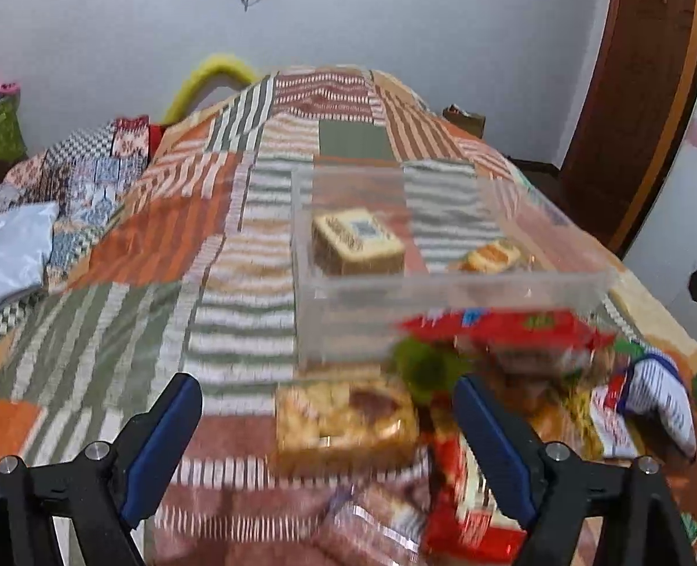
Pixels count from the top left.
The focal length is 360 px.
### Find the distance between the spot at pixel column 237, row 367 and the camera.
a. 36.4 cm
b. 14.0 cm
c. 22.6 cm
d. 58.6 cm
c

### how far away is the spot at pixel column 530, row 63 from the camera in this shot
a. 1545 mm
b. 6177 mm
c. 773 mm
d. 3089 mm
a

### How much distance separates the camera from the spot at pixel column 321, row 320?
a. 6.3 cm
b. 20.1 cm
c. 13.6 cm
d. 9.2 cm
b

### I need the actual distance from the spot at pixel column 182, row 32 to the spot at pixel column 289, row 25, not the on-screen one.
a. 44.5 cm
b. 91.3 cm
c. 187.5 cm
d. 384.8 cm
a

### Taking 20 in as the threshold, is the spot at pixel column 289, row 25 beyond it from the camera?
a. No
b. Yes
b

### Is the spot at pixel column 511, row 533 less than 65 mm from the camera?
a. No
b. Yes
a

